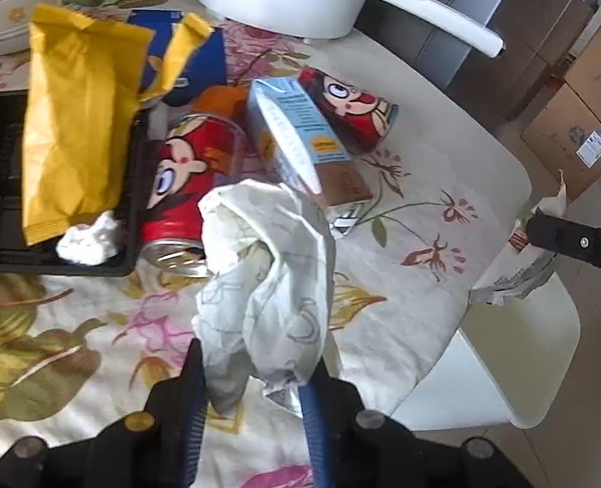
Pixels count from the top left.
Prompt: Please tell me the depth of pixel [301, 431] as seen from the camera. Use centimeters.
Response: about 18.4 cm

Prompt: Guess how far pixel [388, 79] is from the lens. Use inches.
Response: about 16.2 in

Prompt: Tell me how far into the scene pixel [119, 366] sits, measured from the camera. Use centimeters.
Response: about 17.0 cm

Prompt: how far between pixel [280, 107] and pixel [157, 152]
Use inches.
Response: about 3.4 in

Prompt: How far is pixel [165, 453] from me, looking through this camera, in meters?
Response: about 0.066 m

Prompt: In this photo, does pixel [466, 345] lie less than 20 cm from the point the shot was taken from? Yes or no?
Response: no

